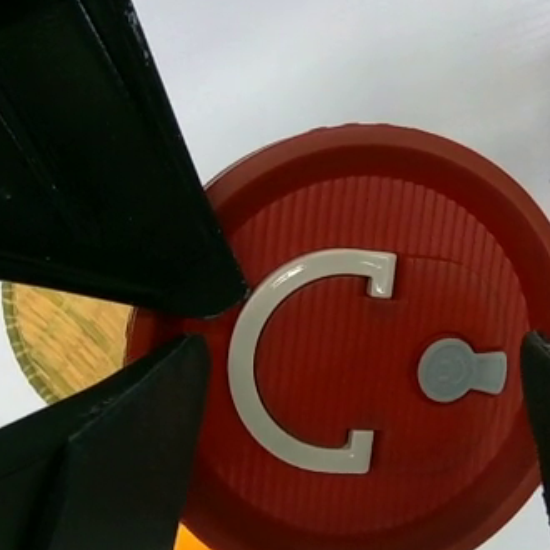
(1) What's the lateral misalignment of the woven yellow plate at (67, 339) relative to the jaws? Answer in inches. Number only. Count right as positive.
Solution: -8.4
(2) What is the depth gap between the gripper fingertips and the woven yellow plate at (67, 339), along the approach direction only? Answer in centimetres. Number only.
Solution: 18.1
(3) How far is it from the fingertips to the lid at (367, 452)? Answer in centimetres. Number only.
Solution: 3.0
